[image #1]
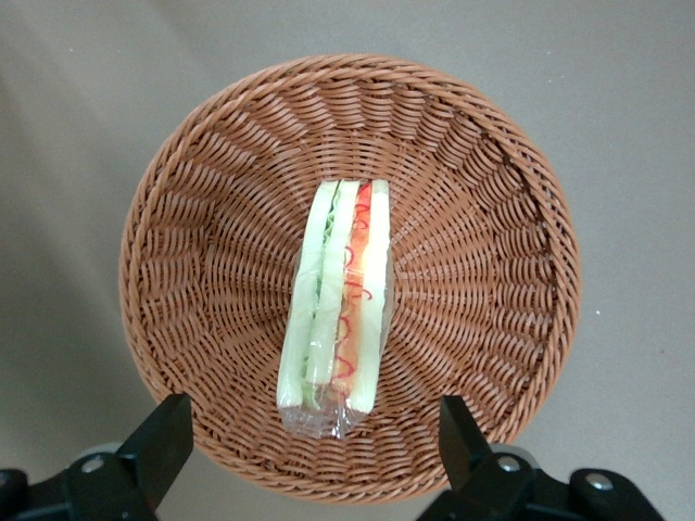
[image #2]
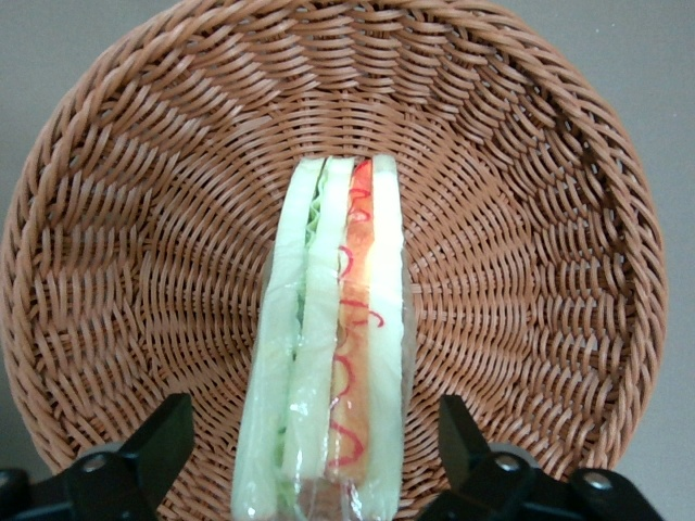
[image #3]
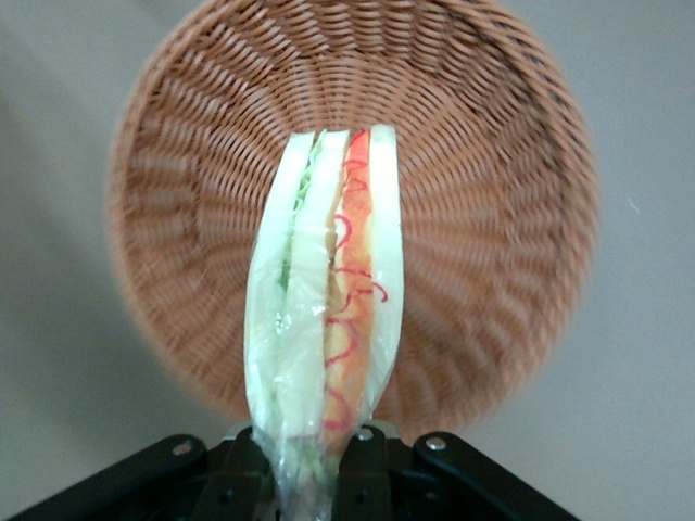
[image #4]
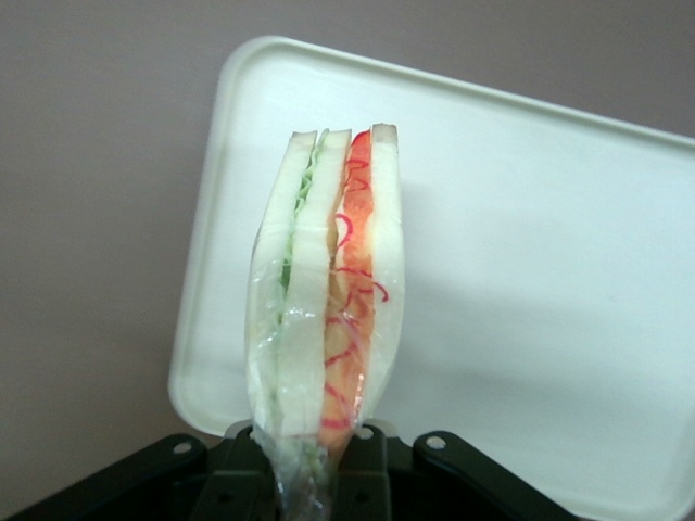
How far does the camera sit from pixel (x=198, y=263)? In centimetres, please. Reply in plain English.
Relative to the camera, pixel (x=198, y=263) sits at a depth of 28.4 centimeters.

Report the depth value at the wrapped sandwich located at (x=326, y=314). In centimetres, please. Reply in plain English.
The depth of the wrapped sandwich located at (x=326, y=314) is 13.1 centimeters.

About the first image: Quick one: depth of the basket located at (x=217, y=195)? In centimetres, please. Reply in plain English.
The distance from the camera to the basket located at (x=217, y=195) is 29.9 centimeters.

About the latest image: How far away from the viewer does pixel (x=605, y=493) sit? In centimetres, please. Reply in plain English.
Pixel (x=605, y=493) is at a depth of 30.5 centimeters.

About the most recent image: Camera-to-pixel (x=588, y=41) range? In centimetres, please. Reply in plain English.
In camera coordinates, pixel (x=588, y=41) has a depth of 25.6 centimeters.

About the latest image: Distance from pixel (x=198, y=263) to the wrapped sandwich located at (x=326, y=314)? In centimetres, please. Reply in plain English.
Measured in 3D, the distance from the wrapped sandwich located at (x=326, y=314) to pixel (x=198, y=263) is 18.0 centimeters.

